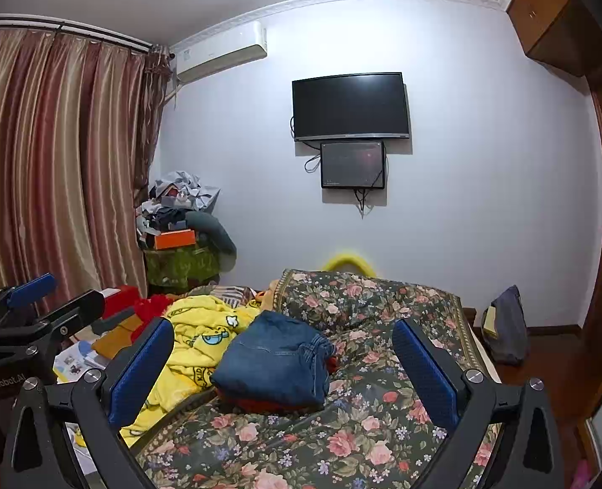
[request] Estimate the distance between the camera and point column 393, row 393. Reply in plain English.
[reply] It's about 1.4 feet away.
[request] Where along the depth axis is point column 259, row 39, counting from the camera? Reply in plain English.
[reply] Maybe 4.6 feet.
[request] Point column 308, row 133 is how far from the camera? Reply in plain English.
[reply] Approximately 4.9 feet.
[request] If I'm looking through this camera, how far away is point column 466, row 281? Reply in plain English.
[reply] Roughly 4.6 feet from the viewpoint.
[request] What's the range from the camera to point column 400, row 170? Reply in plain English.
[reply] That's 4.7 feet.
[request] Measure point column 271, row 91 to point column 400, row 170, straight line. Reply in plain English.
[reply] Estimated: 3.3 feet.
[request] So how far away from us is point column 389, row 157 in this picture? Reply in plain English.
[reply] I'd estimate 4.7 feet.
